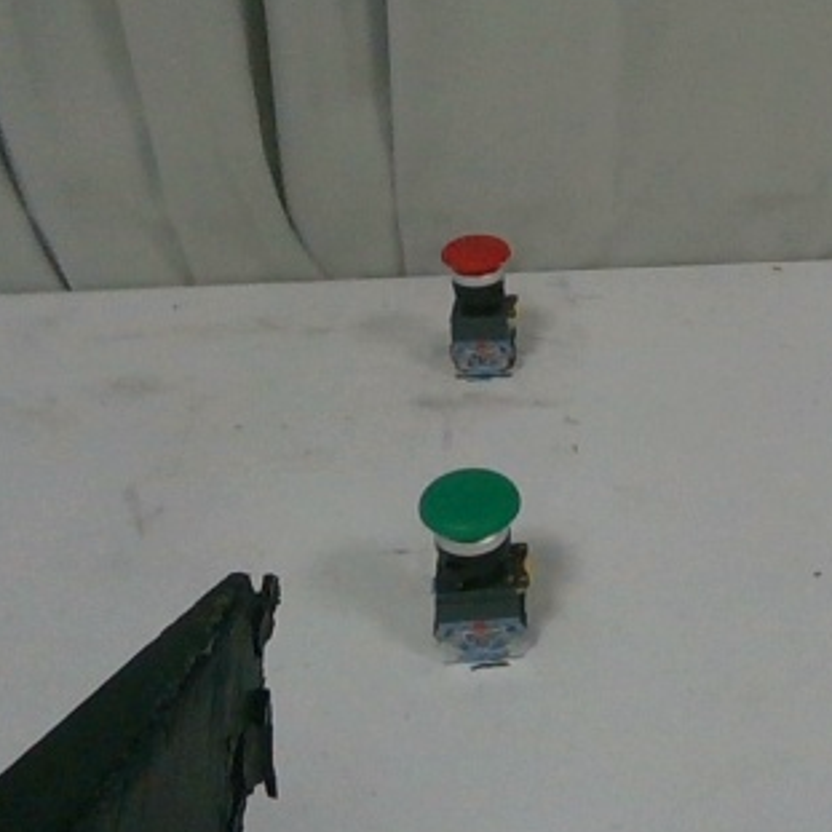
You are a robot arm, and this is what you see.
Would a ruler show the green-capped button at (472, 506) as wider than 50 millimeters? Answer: no
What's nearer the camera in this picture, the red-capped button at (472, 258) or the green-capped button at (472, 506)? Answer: the green-capped button
